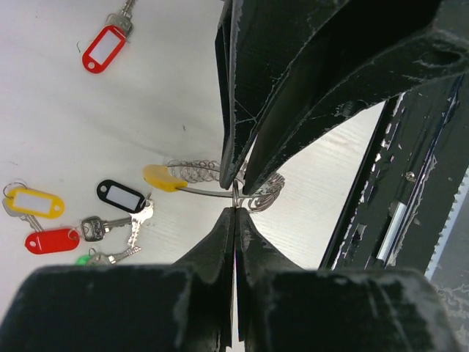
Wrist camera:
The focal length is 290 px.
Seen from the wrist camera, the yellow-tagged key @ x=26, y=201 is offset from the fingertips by 19.4 cm to the left.
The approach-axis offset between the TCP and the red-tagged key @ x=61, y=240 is 4.5 cm.
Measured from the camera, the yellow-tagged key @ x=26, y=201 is 26.2 cm away.
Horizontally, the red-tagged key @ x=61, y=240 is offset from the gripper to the left.
